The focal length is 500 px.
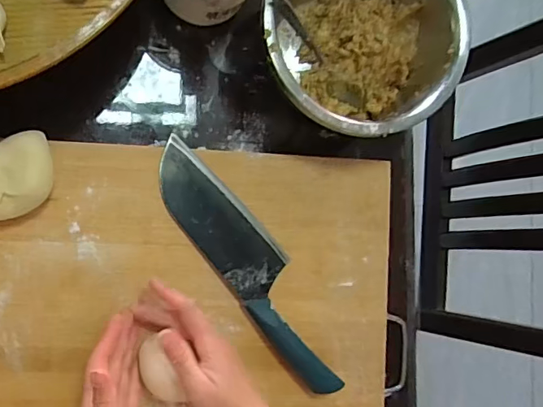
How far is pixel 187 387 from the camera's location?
38.1 centimetres

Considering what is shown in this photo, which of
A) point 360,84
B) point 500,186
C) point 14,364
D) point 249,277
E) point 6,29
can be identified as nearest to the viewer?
point 6,29

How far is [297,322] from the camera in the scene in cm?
52.6

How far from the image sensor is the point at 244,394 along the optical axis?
15.55 inches

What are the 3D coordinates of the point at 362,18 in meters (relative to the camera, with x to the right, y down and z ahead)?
(0.084, -0.184, 0.545)

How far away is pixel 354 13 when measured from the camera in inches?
21.43

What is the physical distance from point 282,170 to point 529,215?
44.5 cm

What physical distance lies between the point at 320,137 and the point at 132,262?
242 millimetres

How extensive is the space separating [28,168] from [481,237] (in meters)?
0.66

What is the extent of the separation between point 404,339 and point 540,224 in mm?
331

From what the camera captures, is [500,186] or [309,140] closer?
[309,140]

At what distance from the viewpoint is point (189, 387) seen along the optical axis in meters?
0.38

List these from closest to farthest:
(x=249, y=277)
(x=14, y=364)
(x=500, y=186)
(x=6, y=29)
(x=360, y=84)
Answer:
1. (x=6, y=29)
2. (x=14, y=364)
3. (x=249, y=277)
4. (x=360, y=84)
5. (x=500, y=186)

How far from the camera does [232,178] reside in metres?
0.50

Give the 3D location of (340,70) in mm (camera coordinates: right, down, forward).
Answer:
(64, -135, 547)

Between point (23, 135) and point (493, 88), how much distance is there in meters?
0.70

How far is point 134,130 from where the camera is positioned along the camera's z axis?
494 mm

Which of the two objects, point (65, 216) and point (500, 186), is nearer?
point (65, 216)

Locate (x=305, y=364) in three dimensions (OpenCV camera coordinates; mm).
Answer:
(30, 160, 499)

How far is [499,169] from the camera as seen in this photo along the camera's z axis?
0.80m

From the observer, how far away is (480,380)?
1679 millimetres

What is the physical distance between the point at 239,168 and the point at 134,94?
130 mm
